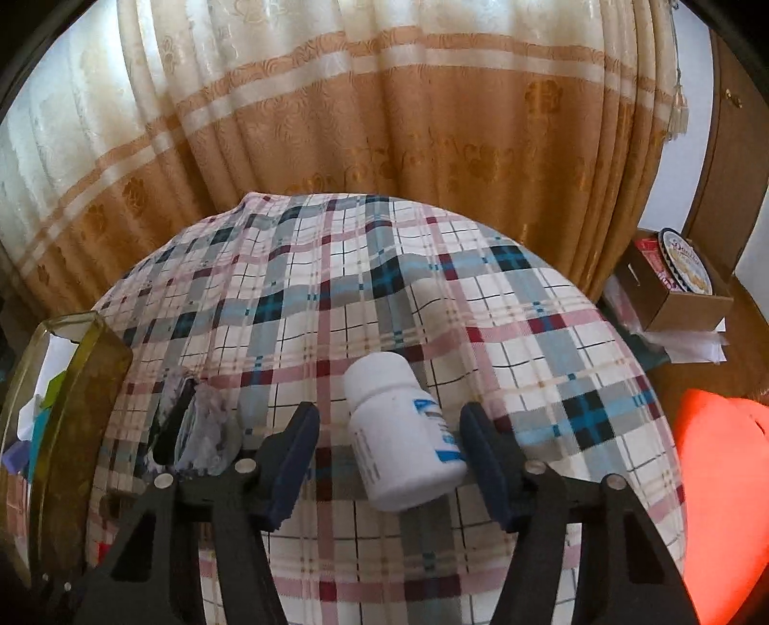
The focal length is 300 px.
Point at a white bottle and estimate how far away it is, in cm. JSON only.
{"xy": [409, 458], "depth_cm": 8.3}
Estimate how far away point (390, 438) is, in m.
0.089
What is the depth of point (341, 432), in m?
0.126
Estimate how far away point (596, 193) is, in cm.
41.0
